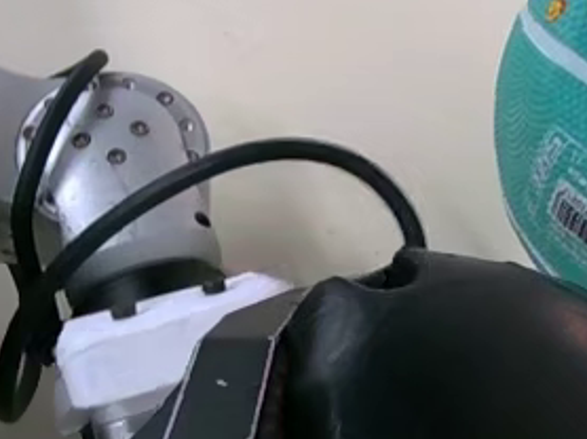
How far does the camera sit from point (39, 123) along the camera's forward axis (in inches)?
10.19

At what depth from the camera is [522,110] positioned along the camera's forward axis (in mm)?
241

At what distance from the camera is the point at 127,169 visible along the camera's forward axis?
24.8 centimetres

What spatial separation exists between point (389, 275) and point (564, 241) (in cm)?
16.5

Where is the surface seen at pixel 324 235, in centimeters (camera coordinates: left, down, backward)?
(-1.3, 0.6, -33.4)

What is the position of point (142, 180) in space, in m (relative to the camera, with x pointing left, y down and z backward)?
(0.043, -0.011, -0.247)

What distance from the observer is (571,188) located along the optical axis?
224mm

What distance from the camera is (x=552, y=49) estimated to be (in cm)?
22.7

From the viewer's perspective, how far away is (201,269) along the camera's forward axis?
23.9 cm

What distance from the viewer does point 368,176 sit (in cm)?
20.5

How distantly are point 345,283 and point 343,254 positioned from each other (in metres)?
0.246

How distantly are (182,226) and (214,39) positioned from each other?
21.9 cm

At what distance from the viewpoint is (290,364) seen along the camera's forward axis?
0.257ft

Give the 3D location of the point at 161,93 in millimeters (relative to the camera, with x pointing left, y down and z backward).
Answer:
(41, -40, -268)

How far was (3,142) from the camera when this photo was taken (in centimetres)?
25.9

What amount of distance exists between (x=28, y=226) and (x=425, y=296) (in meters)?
0.194

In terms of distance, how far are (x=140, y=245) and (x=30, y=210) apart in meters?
0.039
